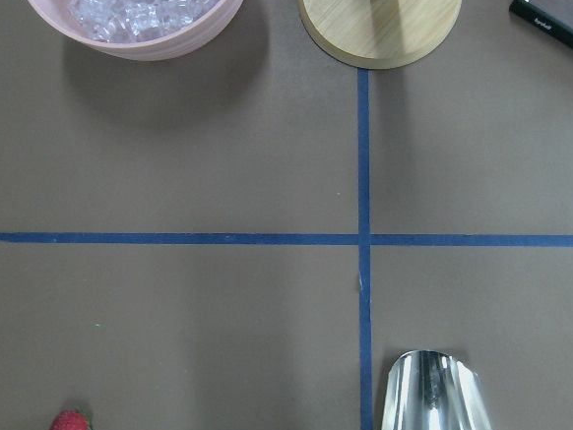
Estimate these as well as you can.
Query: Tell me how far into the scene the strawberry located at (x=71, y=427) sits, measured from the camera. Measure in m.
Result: Somewhere near 0.385 meters.
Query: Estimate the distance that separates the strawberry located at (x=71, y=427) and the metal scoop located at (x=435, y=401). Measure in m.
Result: Straight line: 0.303 meters.
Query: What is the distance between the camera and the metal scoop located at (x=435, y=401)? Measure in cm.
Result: Estimated at 36.9 centimeters.
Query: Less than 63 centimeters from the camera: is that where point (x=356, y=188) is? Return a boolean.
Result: True
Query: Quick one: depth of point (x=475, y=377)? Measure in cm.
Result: Around 37.6 centimeters.
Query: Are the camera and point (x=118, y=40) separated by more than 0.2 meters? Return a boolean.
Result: True
